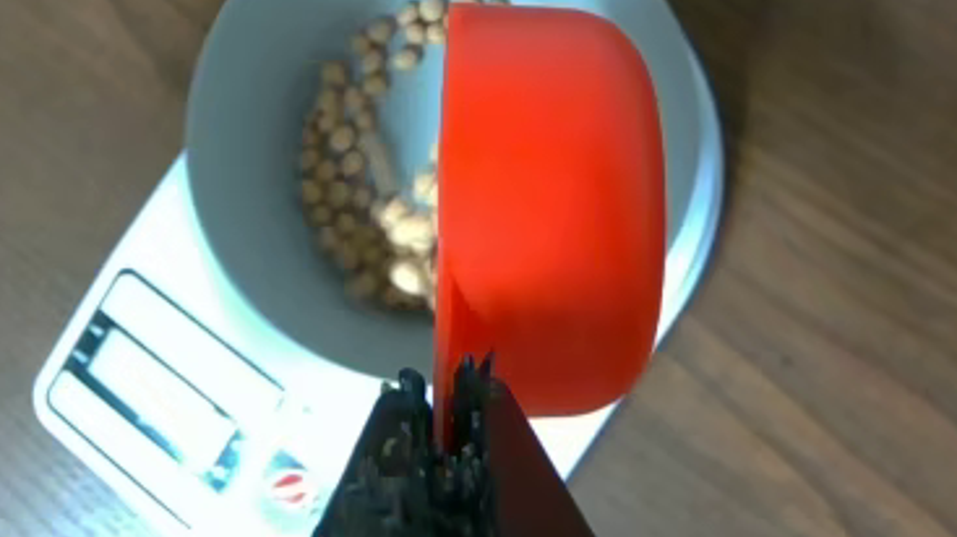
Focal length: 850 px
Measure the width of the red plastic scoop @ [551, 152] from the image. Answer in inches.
1.2

